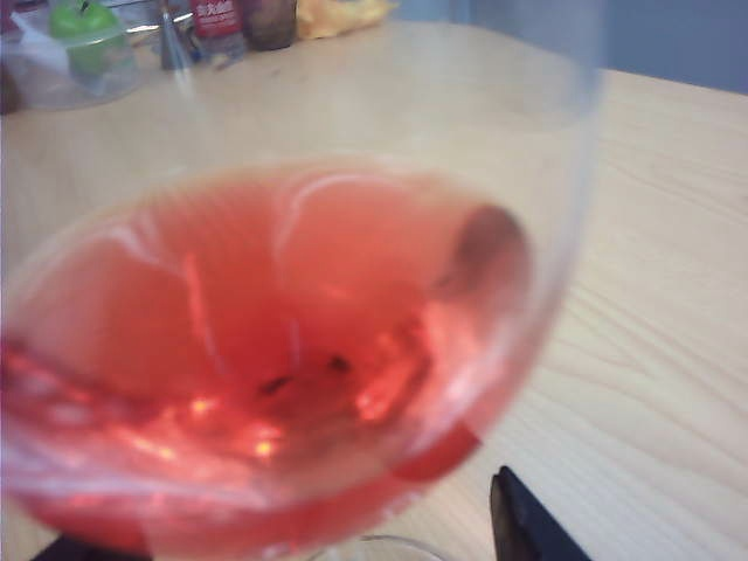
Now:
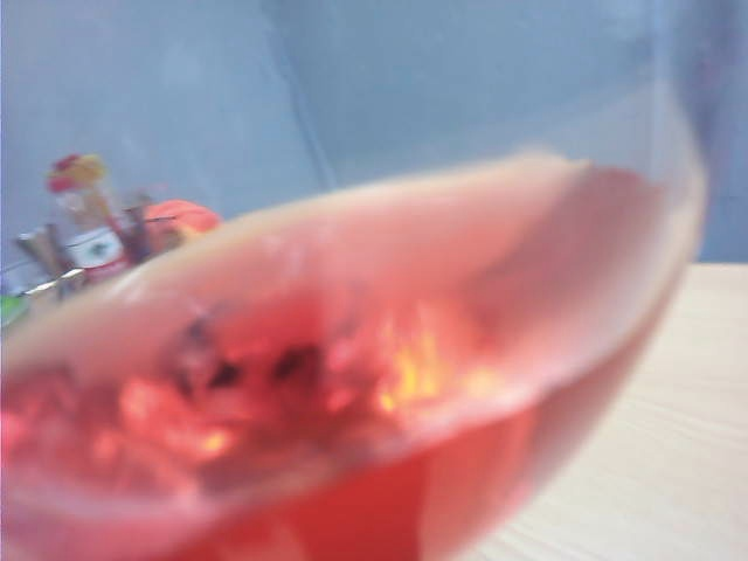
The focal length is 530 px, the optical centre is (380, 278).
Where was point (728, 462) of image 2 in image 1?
out of view
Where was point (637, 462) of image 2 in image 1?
out of view
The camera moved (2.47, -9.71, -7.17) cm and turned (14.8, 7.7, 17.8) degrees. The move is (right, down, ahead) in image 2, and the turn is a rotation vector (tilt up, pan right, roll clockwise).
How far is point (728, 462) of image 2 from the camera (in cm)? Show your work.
Match in image 1: out of view, so can't triangulate
Estimated depth ≈ 31.1 cm
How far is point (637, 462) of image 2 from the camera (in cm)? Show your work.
Match in image 1: out of view, so can't triangulate
Estimated depth ≈ 33.2 cm
